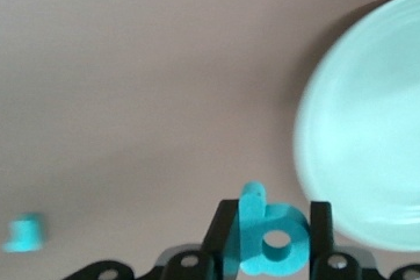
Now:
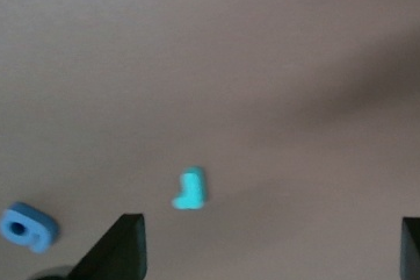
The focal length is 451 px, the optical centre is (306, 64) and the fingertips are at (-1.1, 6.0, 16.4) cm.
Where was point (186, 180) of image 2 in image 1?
[19, 227]
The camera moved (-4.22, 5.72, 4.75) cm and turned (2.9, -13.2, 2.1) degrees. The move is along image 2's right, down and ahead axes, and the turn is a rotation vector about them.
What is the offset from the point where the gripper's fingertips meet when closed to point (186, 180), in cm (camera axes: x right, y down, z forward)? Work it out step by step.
Match in image 1: (19, 227)
Lens distortion: small
Without the rotation = (19, 227) rotated by (-2.9, 13.2, -2.1) degrees = (150, 242)
Shift in y = 242 − 180 = 62 px
Pixels from centre = 242 − 64 = 178 px
Depth = (focal length × move down − pixels from centre × move ahead) / shift = (451 × 5.72 − 178 × 4.75) / 62 = (2579.72 − 845.5) / 62 = 1734.22 / 62 = 28.0 cm
Right of the camera = (x − centre x) × depth / focal length = (186 − 306) × 28.0 / 451 = -7.5 cm
Down from the camera = (y − centre y) × depth / focal length = (180 − 64) × 28.0 / 451 = 7.2 cm
From the fingertips = (right, down, depth) − fingertips = (-7.5, 7.2, 28.0) − (-1.1, 6.0, 16.4) = (-6.4, 1.2, 11.6) cm
Between the fingers? no
